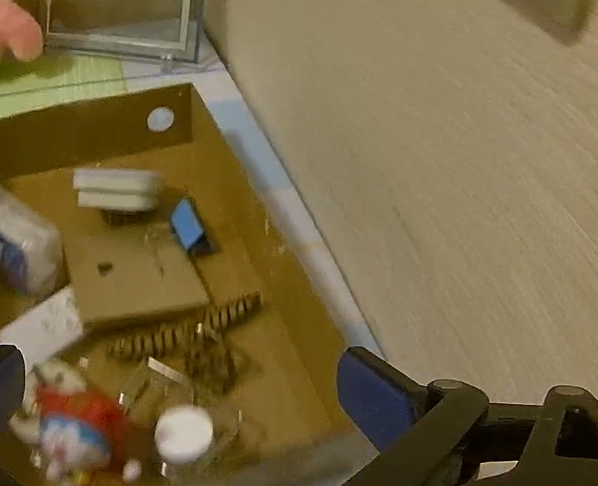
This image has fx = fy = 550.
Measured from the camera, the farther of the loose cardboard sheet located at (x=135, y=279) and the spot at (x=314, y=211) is the spot at (x=314, y=211).
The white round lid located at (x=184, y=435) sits 27.4 centimeters from the camera.
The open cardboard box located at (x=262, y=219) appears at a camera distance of 37.0 centimeters.
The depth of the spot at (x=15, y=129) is 42.0 centimeters.
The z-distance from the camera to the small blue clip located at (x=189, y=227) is 39.8 centimeters.
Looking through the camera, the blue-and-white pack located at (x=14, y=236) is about 32.8 centimeters away.
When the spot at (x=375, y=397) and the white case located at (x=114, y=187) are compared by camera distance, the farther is the white case located at (x=114, y=187).
